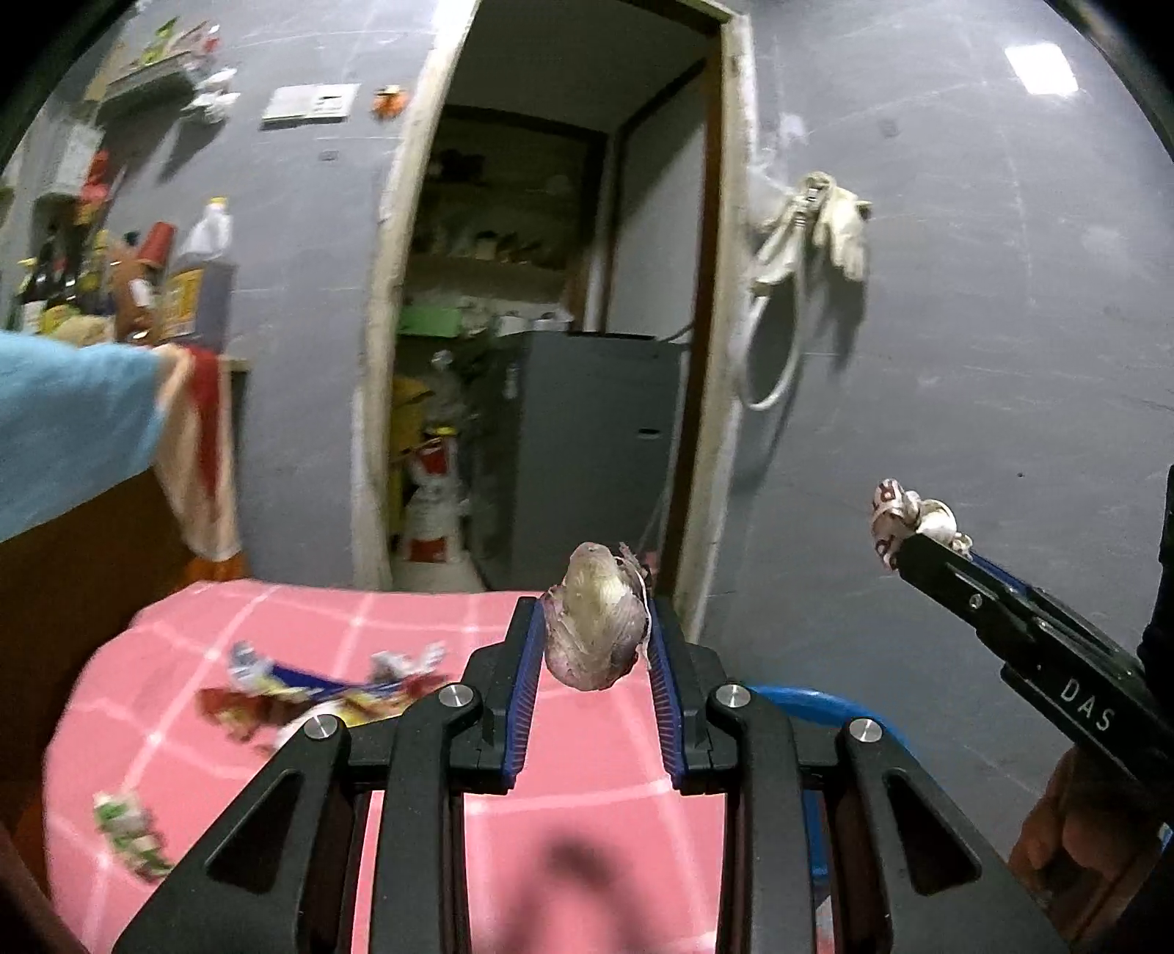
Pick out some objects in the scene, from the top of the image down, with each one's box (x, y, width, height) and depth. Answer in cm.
white rubber glove: [813, 182, 57, 100]; 63.1 cm
white rubber glove: [753, 192, 53, 103]; 75.2 cm
white hose: [733, 196, 89, 216]; 86.0 cm
gray refrigerator: [464, 332, 222, 258]; 122.0 cm
crumpled plastic wrapper: [542, 542, 109, 149]; 11.3 cm
crumpled plastic wrapper: [195, 642, 253, 109]; 20.3 cm

